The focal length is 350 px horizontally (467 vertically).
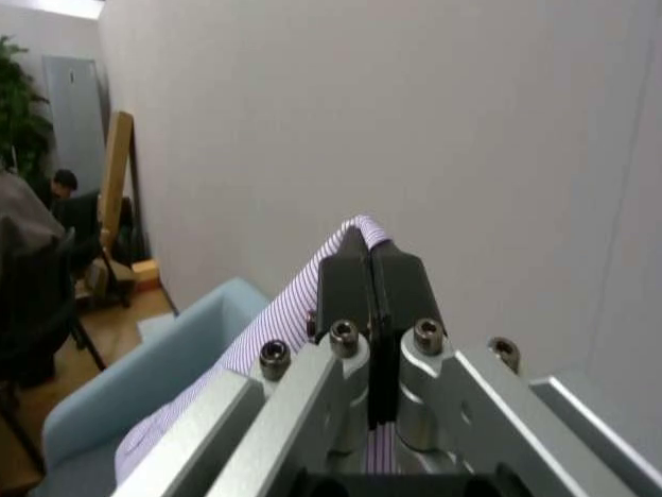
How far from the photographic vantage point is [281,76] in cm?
107.5

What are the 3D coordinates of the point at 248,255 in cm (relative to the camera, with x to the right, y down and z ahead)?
(-34.9, 2.2, 145.4)

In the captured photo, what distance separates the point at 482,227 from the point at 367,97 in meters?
0.35

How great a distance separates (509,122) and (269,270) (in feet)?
3.13

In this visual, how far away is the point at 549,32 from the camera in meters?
0.49

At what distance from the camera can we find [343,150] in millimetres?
888

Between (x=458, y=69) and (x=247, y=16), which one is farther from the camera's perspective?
(x=247, y=16)

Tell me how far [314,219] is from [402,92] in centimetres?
41.6

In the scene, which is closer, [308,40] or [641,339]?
[641,339]

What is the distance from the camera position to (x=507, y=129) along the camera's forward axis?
1.821ft

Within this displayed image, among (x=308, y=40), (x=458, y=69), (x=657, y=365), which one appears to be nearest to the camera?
(x=657, y=365)

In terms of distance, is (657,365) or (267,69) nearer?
(657,365)

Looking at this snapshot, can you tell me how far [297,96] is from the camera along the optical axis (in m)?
1.02

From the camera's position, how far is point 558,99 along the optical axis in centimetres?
49.2

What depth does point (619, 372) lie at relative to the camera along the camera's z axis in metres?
0.47

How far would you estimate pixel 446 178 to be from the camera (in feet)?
2.15

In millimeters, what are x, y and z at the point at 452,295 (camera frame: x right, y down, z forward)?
(239, 70, 680)

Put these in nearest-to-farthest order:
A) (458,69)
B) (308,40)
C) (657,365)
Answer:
(657,365), (458,69), (308,40)

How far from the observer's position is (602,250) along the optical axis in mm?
474

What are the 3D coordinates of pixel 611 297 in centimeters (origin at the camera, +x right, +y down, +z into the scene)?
(38.8, 5.1, 47.2)

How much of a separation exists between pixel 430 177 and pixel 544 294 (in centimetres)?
25.7

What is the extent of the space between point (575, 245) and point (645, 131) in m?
0.13

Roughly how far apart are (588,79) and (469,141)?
0.18 m
